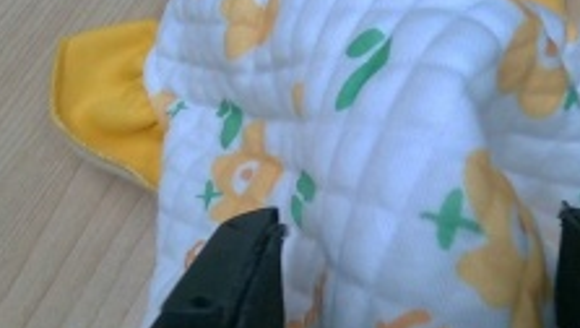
For this image, determine the depth of the point at 474,313.
Options: 2.2 cm | 4.1 cm | 13.4 cm | 7.4 cm
7.4 cm
Which one is more in the foreground, the cloth seen at 422,206 or the point at 55,272?
Options: the point at 55,272 | the cloth seen at 422,206
the cloth seen at 422,206
Please report the distance between the lens and the point at 188,188.
Options: 16.3 cm | 10.8 cm
16.3 cm
Which is the more distant of the point at 204,139 and the point at 22,63?
Options: the point at 22,63 | the point at 204,139
the point at 22,63
What depth does the camera see the point at 50,170 at?
Options: 40.4 cm | 28.5 cm | 20.1 cm | 57.3 cm
20.1 cm
How much distance separates the camera from the point at 68,37?
Options: 11.0 cm | 20.2 cm
20.2 cm
I want to know how far the cloth seen at 422,206 is from the point at 204,139.
Options: 23.2 cm | 9.8 cm | 15.1 cm
9.8 cm
